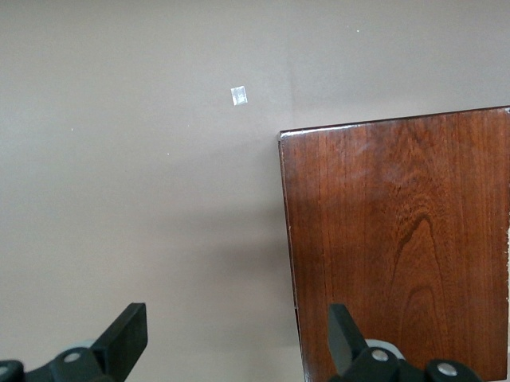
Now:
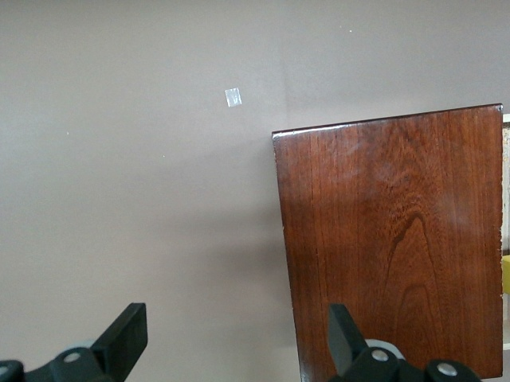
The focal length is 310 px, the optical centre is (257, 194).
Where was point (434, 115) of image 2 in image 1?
[444, 117]
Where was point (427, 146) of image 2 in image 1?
[436, 147]
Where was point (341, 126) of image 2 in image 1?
[350, 126]
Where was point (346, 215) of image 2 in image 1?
[353, 215]
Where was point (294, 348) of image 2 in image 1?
[297, 348]
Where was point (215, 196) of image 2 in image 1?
[219, 194]
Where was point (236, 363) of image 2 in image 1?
[237, 362]
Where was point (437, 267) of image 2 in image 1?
[444, 269]
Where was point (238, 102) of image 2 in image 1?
[244, 100]
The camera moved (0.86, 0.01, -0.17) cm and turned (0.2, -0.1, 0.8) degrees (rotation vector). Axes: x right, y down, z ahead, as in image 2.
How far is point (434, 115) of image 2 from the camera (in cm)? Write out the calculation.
In image 1: (444, 117)
Lens distortion: small
Corrected for the turn = (444, 117) rotated by (-0.2, 0.1, -0.8) degrees = (443, 115)
Shift in x = 443 − 434 = 9 px, too small to triangulate
Depth ≈ 33.9 cm
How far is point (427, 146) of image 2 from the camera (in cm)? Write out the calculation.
In image 1: (436, 147)
Lens distortion: small
Corrected for the turn = (436, 147) rotated by (-0.2, 0.1, -0.8) degrees = (436, 146)
Shift in x = 436 − 427 = 9 px, too small to triangulate
Depth ≈ 34.4 cm
